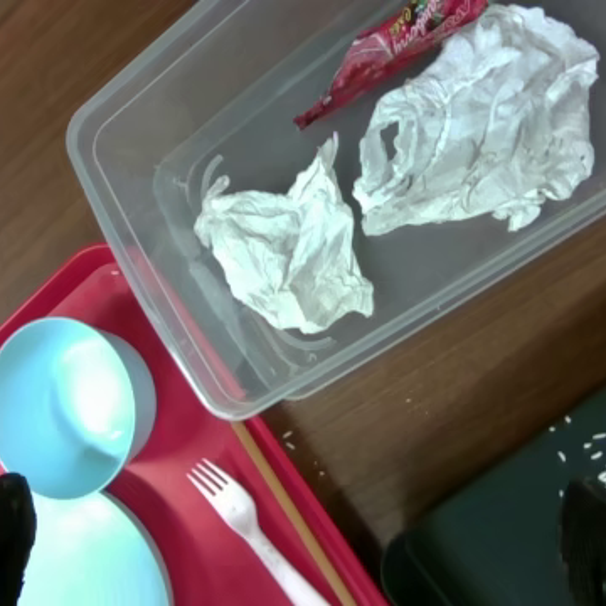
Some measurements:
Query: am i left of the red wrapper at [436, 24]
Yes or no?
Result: yes
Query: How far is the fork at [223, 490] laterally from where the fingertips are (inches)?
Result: left 2 in
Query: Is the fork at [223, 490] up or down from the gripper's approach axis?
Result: down
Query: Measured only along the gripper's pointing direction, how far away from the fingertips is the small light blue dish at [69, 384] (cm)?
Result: 26 cm
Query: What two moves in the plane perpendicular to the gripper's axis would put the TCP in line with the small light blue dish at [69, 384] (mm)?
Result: left 167 mm, down 150 mm
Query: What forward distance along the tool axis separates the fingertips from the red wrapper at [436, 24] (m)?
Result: 0.28 m
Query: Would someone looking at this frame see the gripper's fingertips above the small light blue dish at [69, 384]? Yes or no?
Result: no
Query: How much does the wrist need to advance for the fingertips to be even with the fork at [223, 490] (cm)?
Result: 20 cm
